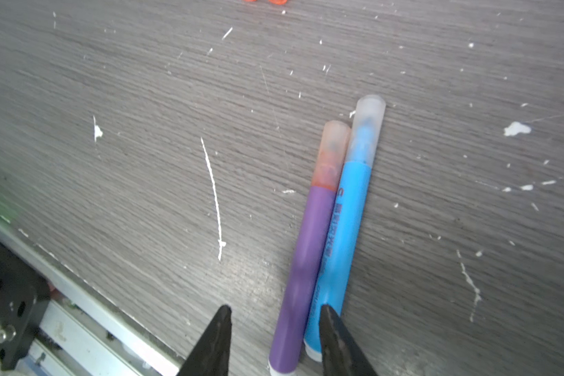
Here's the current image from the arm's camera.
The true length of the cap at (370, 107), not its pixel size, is 4 cm.
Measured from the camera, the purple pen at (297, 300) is 12 cm away.
